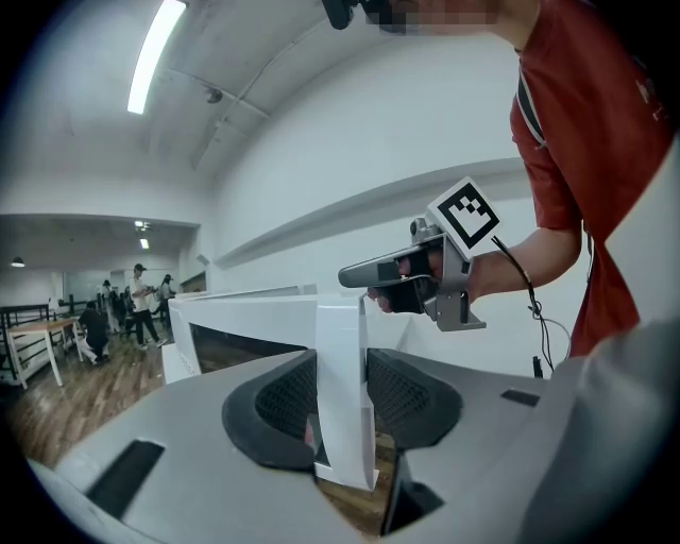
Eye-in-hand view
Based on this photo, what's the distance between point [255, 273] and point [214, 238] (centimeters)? approximately 120 centimetres
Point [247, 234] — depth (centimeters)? approximately 150 centimetres
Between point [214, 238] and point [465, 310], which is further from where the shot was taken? point [214, 238]
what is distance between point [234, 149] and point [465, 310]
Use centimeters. approximately 299 centimetres
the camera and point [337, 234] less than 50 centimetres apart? no
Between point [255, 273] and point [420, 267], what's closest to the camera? point [420, 267]
